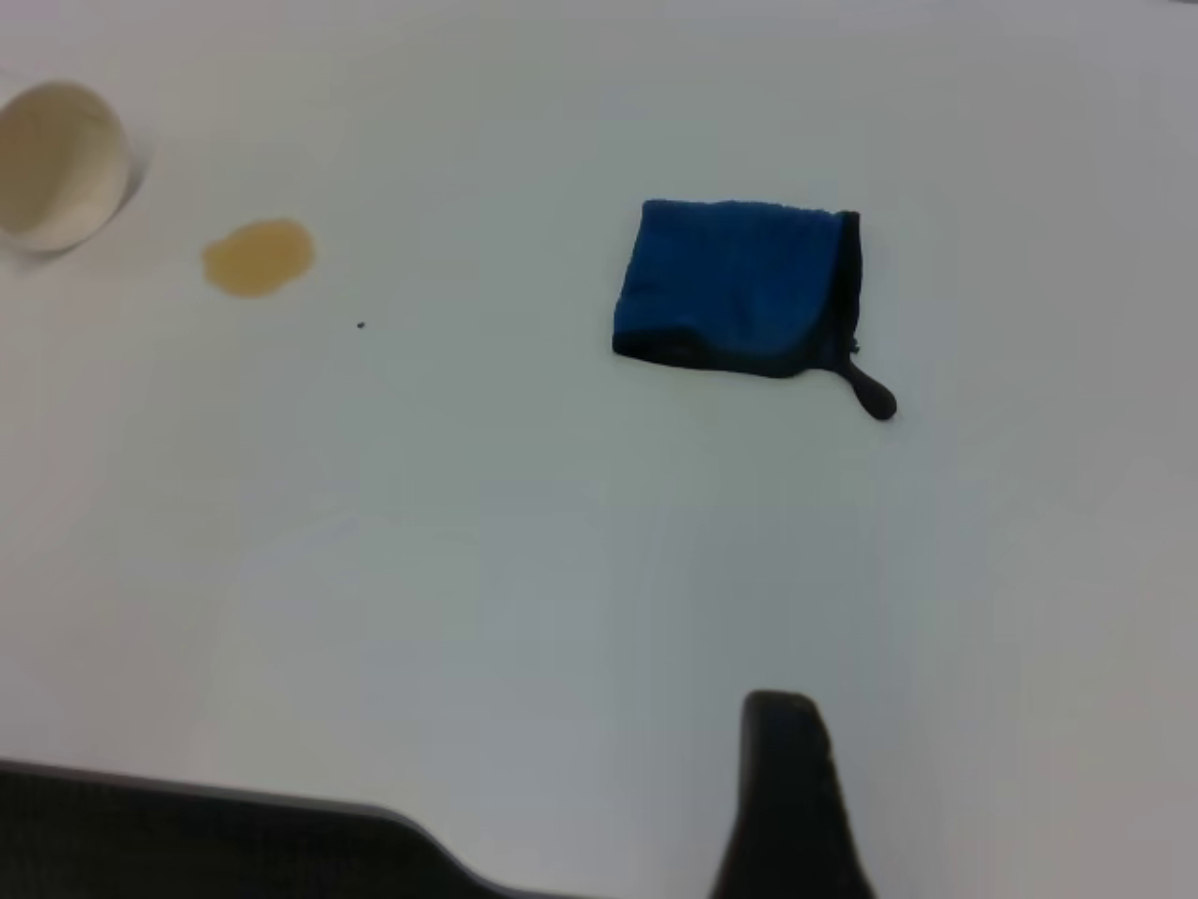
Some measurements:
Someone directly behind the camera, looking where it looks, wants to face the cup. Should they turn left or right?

left

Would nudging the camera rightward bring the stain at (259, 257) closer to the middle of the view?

no

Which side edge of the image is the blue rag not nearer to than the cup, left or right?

left

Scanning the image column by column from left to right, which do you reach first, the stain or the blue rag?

the stain

